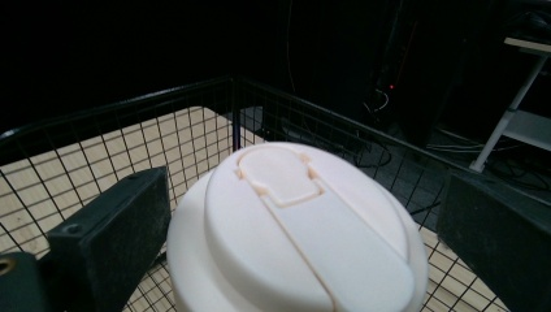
From the lens, the lid at <306, 228> is about 7.8 cm away.
From the camera's viewpoint, the closer of the spot at <229, 207> and the spot at <351, 272> is the spot at <351, 272>.
Between the lid at <306, 228> and the spot at <153, 180>, the distance is 4.3 cm.
The depth of the spot at <116, 144> is 43.7 cm.
